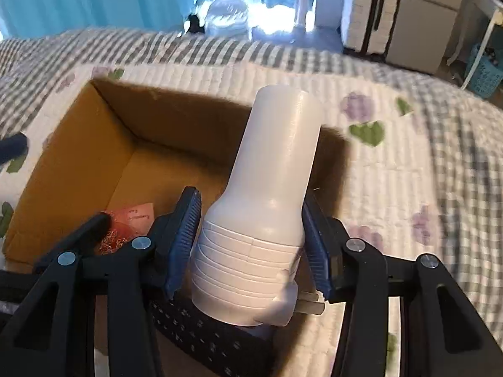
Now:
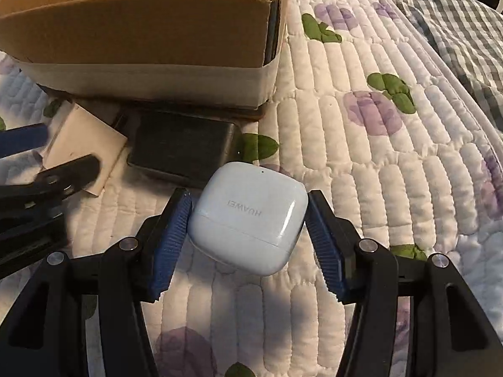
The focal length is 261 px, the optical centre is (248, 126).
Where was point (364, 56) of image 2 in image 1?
hidden
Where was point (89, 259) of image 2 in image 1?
on the gripper
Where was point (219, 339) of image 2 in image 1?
out of view
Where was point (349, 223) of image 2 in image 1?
on the gripper
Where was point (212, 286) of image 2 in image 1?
out of view
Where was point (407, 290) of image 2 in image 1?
on the gripper
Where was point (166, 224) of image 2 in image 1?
on the gripper
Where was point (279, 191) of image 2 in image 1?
out of view
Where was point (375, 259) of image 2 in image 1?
on the gripper
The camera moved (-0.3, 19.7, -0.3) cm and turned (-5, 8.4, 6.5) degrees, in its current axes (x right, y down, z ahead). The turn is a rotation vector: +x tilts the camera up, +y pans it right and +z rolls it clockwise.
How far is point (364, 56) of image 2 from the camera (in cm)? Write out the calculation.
Same point in image 1: hidden, so can't triangulate
Depth by eye ≈ 20.7 cm
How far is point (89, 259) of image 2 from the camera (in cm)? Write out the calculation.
Same point in image 1: it moves with the camera, so can't triangulate
Depth by eye ≈ 6.3 cm
